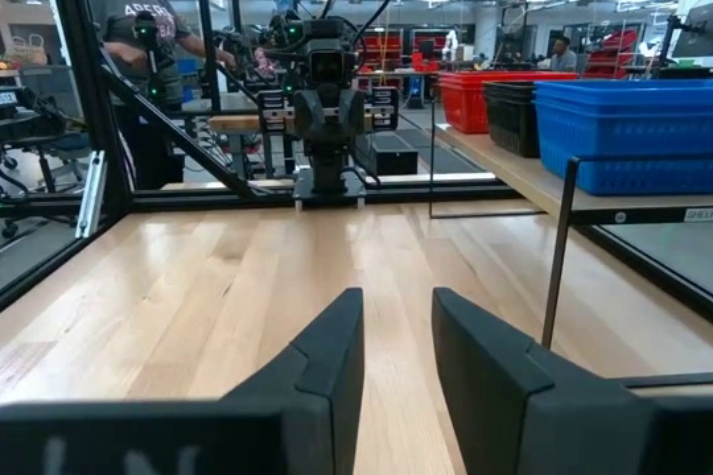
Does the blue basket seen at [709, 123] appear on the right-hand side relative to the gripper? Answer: Yes.
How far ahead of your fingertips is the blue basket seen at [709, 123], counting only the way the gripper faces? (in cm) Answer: 19.3 centimeters.
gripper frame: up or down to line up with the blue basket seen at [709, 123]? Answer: Up.
